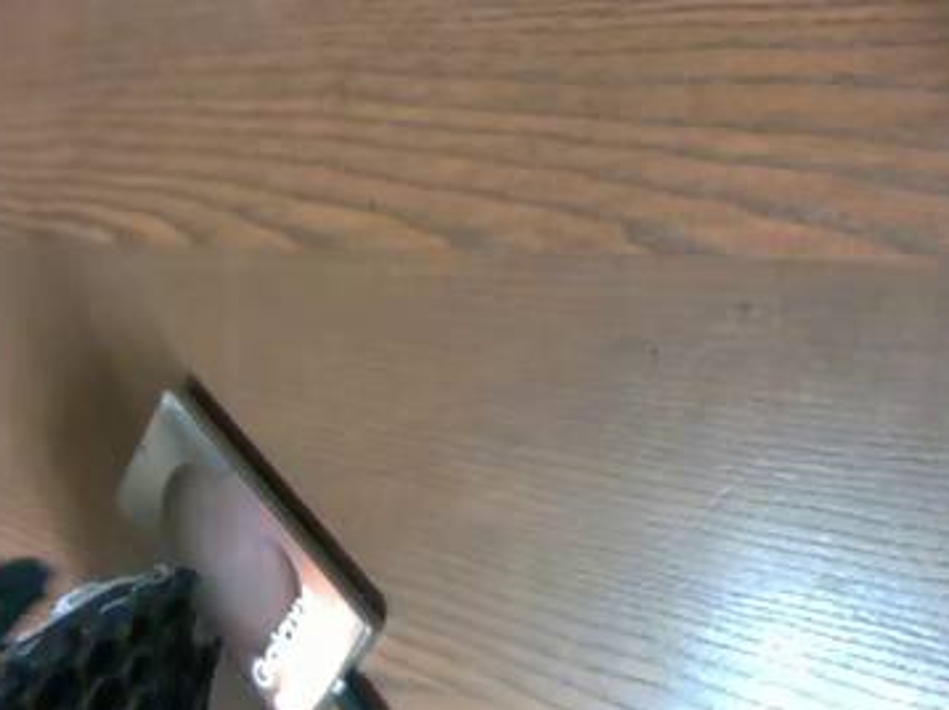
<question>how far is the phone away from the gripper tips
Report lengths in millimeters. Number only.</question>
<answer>330</answer>
